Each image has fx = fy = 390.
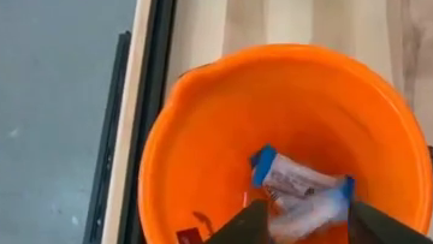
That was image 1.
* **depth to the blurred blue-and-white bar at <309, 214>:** 28.8 centimeters
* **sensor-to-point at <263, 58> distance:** 23.8 centimeters
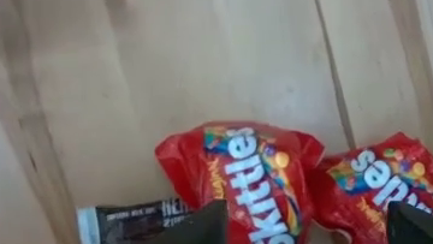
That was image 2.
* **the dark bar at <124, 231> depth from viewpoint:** 15.6 centimeters
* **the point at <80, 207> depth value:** 16.5 centimeters
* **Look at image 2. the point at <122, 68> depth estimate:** 16.7 centimeters
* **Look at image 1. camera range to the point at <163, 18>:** 40.3 centimeters
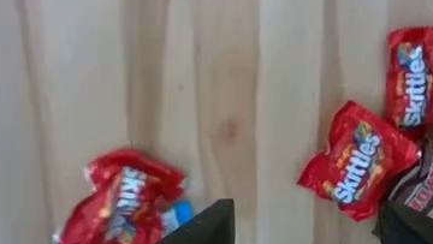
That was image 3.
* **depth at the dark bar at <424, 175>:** 25.6 centimeters
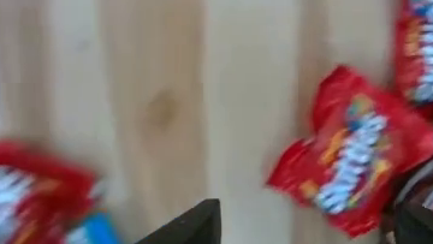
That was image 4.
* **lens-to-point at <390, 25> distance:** 18.7 centimeters
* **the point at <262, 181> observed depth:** 20.2 centimeters
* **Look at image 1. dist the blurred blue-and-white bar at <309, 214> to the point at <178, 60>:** 20.4 centimeters
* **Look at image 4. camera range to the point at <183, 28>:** 18.0 centimeters
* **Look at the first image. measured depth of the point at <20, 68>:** 146.5 centimeters
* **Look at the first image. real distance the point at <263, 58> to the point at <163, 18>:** 19.4 centimeters
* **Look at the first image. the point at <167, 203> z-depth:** 24.3 centimeters
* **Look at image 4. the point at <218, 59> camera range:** 18.4 centimeters
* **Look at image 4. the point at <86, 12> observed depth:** 17.5 centimeters
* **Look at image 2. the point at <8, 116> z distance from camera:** 16.7 centimeters
